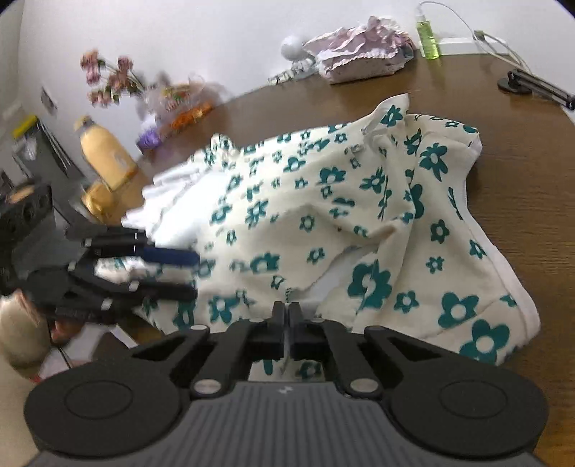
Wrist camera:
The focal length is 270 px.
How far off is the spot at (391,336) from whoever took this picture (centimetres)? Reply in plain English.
The depth of the spot at (391,336) is 8.1 centimetres.
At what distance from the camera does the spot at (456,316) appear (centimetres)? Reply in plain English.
The z-distance from the camera to the spot at (456,316) is 12.9 centimetres.
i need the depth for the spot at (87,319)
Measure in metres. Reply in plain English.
From the lens, the spot at (87,319) is about 0.140 metres away.
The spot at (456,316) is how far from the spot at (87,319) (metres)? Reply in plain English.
In the real scene, the spot at (87,319) and the spot at (456,316) are separated by 0.232 metres, point to point.
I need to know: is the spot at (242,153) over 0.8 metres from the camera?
No.
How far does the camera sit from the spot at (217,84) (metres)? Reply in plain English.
The camera sees the spot at (217,84) at a depth of 0.895 metres.
